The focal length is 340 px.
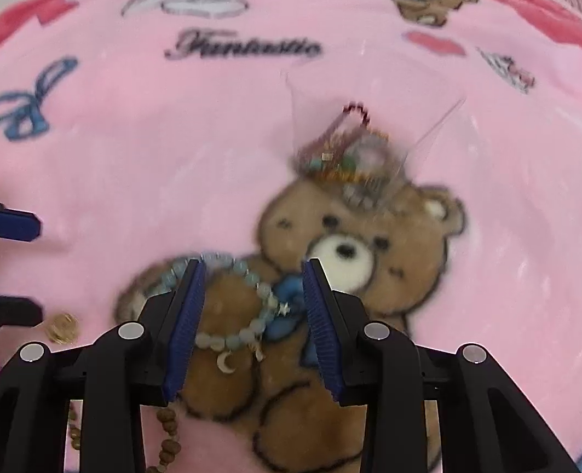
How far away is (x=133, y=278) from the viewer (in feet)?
0.596

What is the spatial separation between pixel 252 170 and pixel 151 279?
0.103m

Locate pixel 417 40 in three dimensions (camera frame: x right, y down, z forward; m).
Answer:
(0.162, -0.229, 0.338)

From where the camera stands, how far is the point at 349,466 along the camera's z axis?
5.42 inches

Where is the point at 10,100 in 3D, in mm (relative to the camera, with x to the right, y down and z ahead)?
(-304, -138, 249)

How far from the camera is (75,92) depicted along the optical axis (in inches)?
10.40

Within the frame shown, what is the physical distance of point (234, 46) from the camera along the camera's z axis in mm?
305

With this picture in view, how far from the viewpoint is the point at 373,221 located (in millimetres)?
215

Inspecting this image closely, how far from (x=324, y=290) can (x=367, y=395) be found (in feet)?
0.129

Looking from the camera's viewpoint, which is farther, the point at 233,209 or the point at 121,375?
the point at 233,209

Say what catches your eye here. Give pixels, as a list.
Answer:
- pale blue bead bracelet (248, 306)

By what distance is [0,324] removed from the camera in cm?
9.7

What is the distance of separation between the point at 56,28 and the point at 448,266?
57.1 cm

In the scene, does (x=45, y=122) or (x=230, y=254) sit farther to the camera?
(x=45, y=122)

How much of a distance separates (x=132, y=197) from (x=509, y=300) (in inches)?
10.25

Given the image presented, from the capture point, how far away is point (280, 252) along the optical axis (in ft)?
0.654

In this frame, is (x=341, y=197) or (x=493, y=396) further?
(x=341, y=197)

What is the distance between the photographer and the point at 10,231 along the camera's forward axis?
0.439ft
